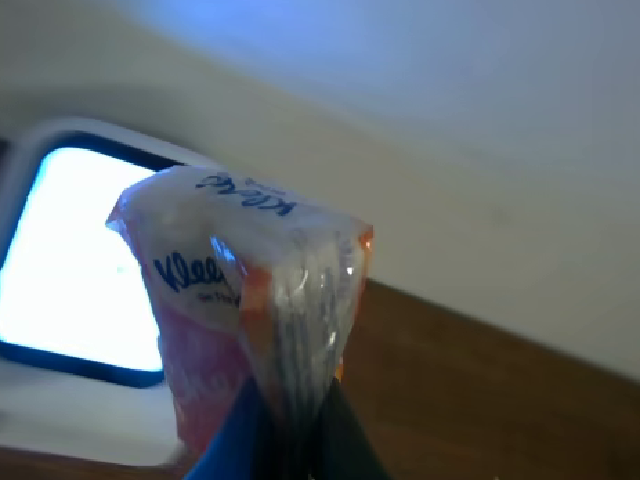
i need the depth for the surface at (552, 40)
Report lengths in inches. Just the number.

6.1

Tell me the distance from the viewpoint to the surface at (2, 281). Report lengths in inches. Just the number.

5.5

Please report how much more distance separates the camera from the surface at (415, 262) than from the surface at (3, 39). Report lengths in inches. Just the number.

3.8

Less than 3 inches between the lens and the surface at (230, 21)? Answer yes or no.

no

